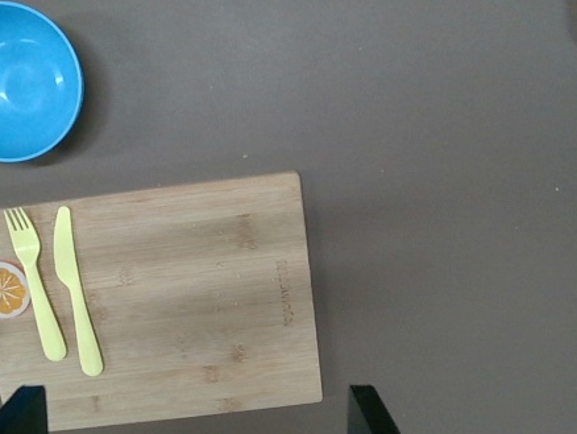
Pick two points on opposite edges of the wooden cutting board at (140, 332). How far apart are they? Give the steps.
Actual span ~ 23.9 cm
Endpoints: (125, 193), (151, 421)
Span in pixels = sqrt((151 - 125)**2 + (421 - 193)**2) = 229 px
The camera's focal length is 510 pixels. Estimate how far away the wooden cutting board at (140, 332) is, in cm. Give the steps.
Distance from the camera = focal length * actual span / span in pixels = 510 * 23.9 / 229 = 53.2 cm
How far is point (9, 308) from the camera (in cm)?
50.5
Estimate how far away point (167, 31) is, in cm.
48.0
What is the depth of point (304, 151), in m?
0.495
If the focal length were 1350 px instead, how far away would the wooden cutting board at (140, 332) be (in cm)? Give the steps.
Distance from the camera = focal length * actual span / span in pixels = 1350 * 23.9 / 229 = 140.9 cm
